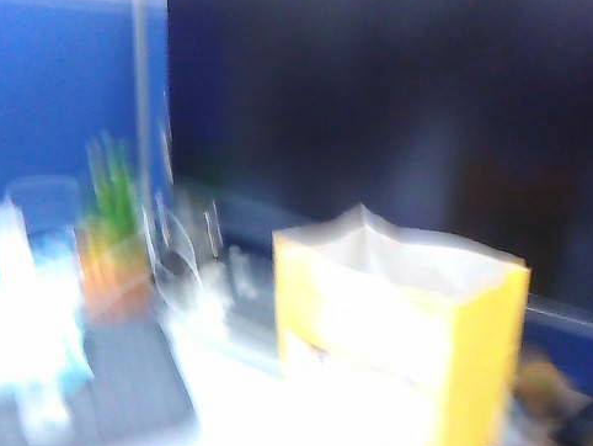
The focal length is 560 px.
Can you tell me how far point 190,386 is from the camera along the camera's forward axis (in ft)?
2.269

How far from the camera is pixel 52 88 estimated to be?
88.3cm

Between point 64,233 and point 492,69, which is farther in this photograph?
point 64,233

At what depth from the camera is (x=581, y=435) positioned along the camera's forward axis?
0.576m

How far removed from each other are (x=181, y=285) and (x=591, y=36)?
628mm

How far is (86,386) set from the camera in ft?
2.097

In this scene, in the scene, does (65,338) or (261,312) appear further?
(261,312)

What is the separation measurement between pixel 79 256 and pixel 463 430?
0.614 metres

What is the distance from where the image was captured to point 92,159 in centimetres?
97.3

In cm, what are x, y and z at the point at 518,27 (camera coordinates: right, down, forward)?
(20.1, -17.6, 50.7)

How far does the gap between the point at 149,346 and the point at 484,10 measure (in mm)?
542

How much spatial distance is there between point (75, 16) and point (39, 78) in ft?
0.360

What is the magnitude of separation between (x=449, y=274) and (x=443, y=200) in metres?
0.166

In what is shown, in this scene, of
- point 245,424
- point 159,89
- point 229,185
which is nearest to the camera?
point 245,424

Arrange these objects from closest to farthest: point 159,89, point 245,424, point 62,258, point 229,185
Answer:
point 245,424 → point 229,185 → point 62,258 → point 159,89

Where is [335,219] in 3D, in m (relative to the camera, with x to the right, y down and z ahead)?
(0.047, -0.004, 0.678)

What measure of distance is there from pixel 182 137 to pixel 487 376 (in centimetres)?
52.8

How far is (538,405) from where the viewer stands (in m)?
0.655

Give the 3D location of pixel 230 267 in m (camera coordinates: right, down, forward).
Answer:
(-0.104, 0.072, 0.891)

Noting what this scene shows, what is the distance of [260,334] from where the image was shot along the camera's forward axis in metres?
0.746

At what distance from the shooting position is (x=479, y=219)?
57.9 cm

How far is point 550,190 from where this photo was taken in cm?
53.2
